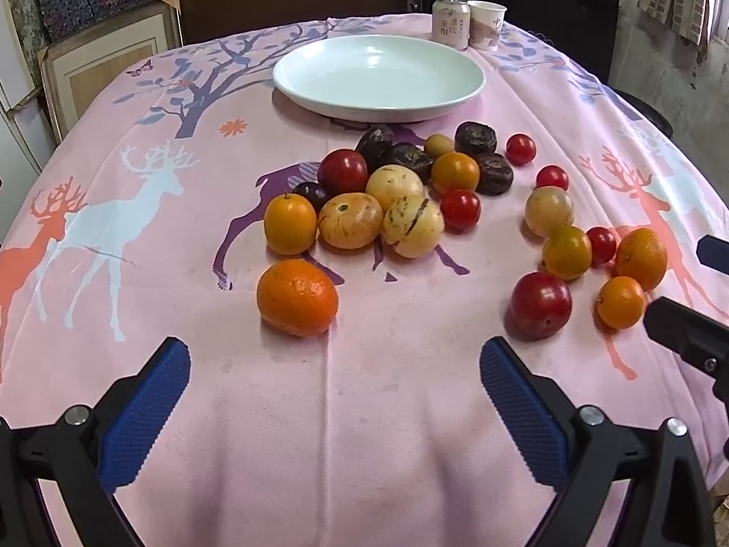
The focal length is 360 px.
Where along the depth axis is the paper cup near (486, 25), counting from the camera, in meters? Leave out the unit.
0.477
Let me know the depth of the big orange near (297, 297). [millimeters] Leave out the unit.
182
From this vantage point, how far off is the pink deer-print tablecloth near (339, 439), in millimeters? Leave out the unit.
162
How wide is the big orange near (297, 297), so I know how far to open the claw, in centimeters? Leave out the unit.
4.5
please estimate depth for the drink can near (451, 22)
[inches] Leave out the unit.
18.5
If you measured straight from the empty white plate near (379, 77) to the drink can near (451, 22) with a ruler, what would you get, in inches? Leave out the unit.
7.9
